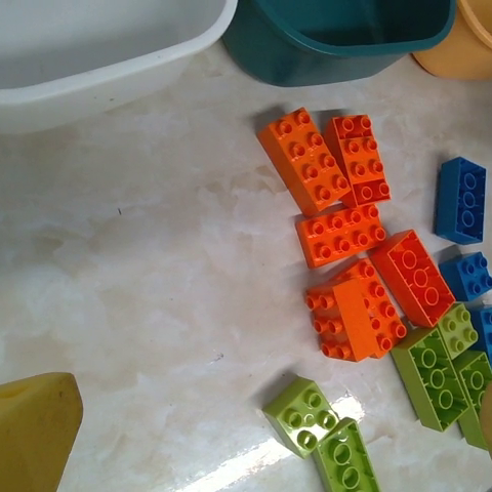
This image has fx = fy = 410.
Input: Reading the photo as a north-up map, which of the square green lego near (301, 415) or the orange brick near (292, 142) would you reach first when walking in from its southern edge?
a) the square green lego
b) the orange brick
Output: a
Input: If a scanner read this picture from top to bottom, which of the square green lego near (301, 415) or the orange brick near (292, 142) would get scanned first?
a) the orange brick
b) the square green lego
Output: a
Input: If this photo were cropped to just its left half, would most of the white bowl near (46, 64) survive the crop?
a) yes
b) no
Output: a
